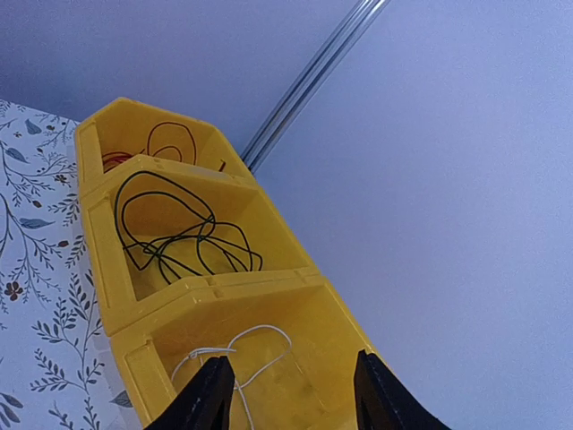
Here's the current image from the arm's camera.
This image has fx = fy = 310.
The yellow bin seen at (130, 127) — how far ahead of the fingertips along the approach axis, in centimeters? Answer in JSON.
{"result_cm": 25.8}

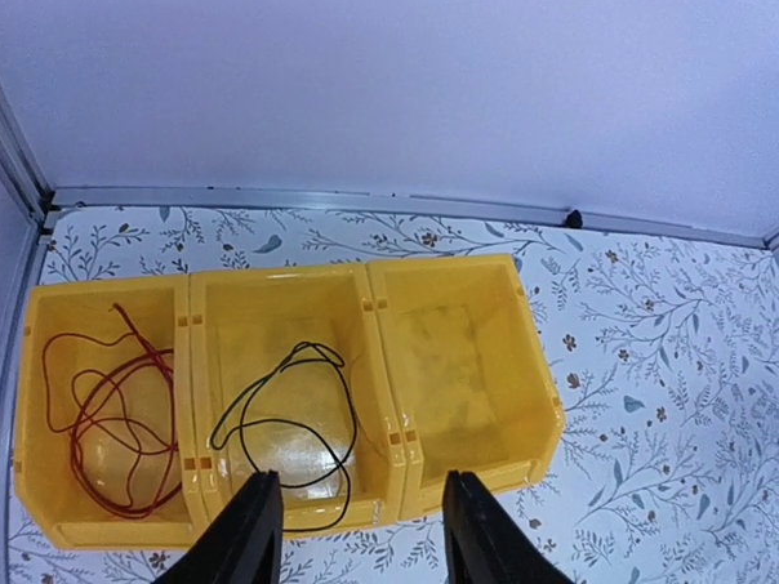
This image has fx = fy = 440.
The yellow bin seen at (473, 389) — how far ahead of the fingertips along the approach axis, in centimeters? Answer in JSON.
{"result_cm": 21.4}

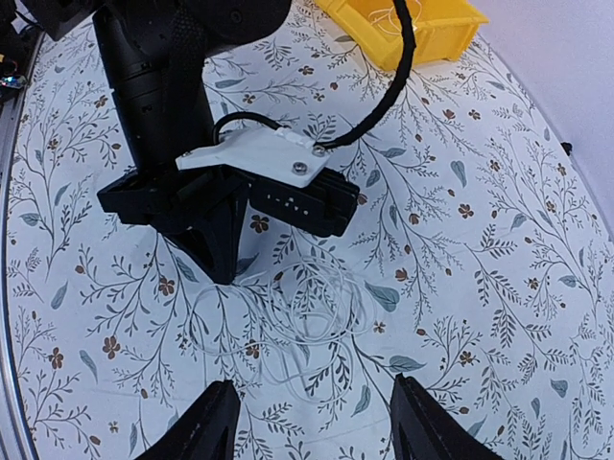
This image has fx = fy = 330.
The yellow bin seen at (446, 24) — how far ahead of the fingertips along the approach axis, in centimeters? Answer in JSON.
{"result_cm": 31.3}

